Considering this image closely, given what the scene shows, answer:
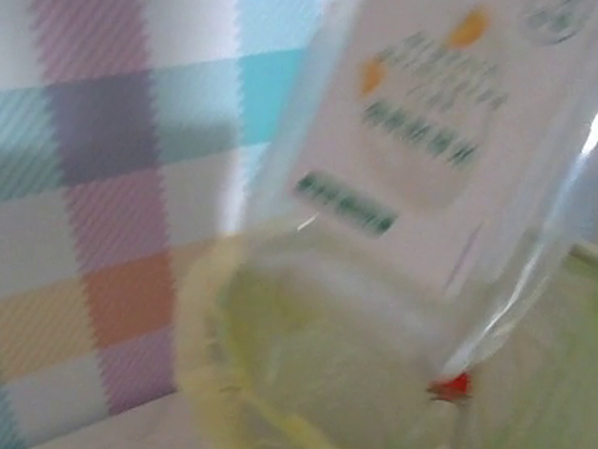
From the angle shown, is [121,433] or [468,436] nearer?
[468,436]

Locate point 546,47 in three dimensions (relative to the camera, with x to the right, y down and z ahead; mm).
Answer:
(64, -45, 165)

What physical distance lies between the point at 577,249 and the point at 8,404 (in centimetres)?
51.6

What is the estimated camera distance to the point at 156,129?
57.8 cm

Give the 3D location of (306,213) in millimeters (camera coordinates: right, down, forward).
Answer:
(2, -3, 194)

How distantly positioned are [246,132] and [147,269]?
0.165 m

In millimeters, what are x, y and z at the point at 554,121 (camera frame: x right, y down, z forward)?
(66, -26, 164)

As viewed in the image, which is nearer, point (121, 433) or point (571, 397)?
point (571, 397)

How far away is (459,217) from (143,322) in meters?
0.528

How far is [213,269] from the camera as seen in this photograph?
1.209 feet

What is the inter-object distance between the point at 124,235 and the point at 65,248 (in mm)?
54

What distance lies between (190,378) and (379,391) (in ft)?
0.816

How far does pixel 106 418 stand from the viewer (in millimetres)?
665

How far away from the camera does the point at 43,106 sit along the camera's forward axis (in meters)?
0.515

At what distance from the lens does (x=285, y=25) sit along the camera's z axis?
0.612 meters

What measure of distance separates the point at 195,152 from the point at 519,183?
0.473m

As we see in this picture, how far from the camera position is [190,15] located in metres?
0.557

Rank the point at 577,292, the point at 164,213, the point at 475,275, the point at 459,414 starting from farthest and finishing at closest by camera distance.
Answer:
the point at 164,213, the point at 459,414, the point at 577,292, the point at 475,275

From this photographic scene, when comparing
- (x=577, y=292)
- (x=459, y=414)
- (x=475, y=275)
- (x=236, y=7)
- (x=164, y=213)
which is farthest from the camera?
(x=164, y=213)

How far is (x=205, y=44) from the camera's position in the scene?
57.4 cm

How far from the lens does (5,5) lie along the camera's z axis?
474 millimetres

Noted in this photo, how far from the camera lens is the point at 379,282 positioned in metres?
0.183

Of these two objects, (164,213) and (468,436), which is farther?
(164,213)
